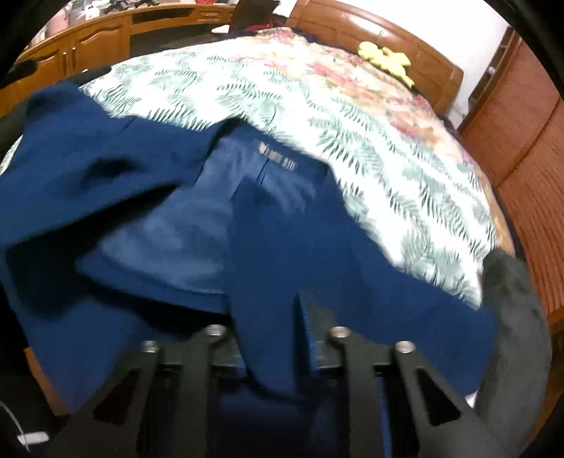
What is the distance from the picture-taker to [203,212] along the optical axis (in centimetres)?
15.5

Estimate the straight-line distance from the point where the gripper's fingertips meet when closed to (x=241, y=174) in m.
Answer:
0.126

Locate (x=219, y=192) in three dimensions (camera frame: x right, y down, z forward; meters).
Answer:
(-0.049, -0.035, 0.181)

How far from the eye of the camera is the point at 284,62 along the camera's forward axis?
633 mm

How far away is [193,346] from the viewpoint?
0.224 feet

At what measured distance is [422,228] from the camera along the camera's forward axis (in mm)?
271

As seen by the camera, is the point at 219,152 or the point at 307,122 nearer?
the point at 219,152

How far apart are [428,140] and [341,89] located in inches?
13.23

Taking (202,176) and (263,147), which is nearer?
(202,176)

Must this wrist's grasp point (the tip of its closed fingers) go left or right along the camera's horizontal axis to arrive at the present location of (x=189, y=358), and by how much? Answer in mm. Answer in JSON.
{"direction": "left", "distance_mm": 31}

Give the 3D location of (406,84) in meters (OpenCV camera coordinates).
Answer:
(0.916, -1.038, 1.037)

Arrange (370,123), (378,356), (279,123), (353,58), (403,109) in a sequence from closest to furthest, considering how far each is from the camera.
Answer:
(378,356) → (279,123) → (370,123) → (403,109) → (353,58)

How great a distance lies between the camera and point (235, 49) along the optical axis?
2.104 ft

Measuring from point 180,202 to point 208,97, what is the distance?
0.288 metres

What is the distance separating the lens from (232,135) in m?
0.232

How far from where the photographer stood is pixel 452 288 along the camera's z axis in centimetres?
21.8

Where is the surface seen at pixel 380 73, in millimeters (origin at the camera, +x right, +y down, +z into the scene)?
(692, -1052, 1013)

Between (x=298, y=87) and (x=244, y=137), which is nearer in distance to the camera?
(x=244, y=137)

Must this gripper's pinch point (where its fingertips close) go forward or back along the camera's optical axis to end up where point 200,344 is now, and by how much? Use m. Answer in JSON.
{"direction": "back", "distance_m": 0.059}

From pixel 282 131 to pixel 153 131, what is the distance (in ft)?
0.621

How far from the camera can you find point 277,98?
38.7 cm

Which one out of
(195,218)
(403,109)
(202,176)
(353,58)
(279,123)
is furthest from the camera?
(353,58)

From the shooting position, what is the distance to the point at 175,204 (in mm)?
155

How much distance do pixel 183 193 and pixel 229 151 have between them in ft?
0.265

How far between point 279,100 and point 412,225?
33.8cm

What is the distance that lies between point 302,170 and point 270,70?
50.1 cm

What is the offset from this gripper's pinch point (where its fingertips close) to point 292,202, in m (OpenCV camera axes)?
(0.014, -0.065, 0.069)
